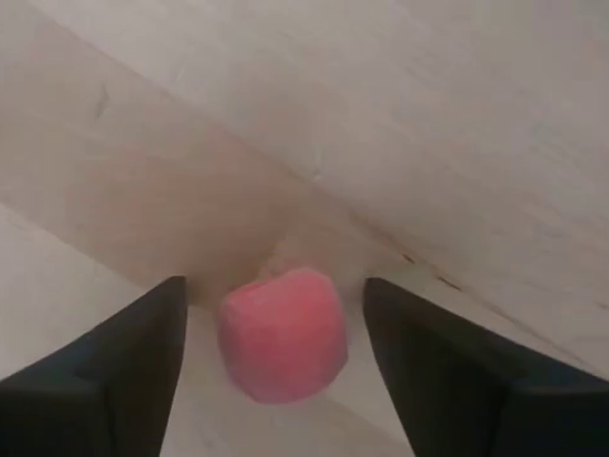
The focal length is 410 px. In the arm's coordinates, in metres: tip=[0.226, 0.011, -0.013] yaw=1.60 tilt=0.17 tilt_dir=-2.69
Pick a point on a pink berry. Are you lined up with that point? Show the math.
Pink berry: pixel (283, 333)
Where the gripper would land: (285, 295)
Gap right in the image: about 0.000 m
Gap up in the image: about -0.012 m
Image right, in the arm's axes = (cos(yaw), sin(yaw)) = (cos(1.60), sin(1.60)) = (-0.029, 1.000)
Image up, in the arm's axes = (-sin(yaw), cos(yaw)) = (-1.000, -0.029)
Move = gap right * image right + gap up * image up = 0.000 * (-0.029, 1.000) + (-0.012) * (-1.000, -0.029) = (0.012, 0.000) m
Goal = tip + move = (0.226, 0.011) + (0.012, 0.000) = (0.238, 0.011) m
Length of the move = sqrt(0.012^2 + 0.000^2) = 0.012 m
Lined up (within 0.02 m)? 0.012 < 0.02, so yes
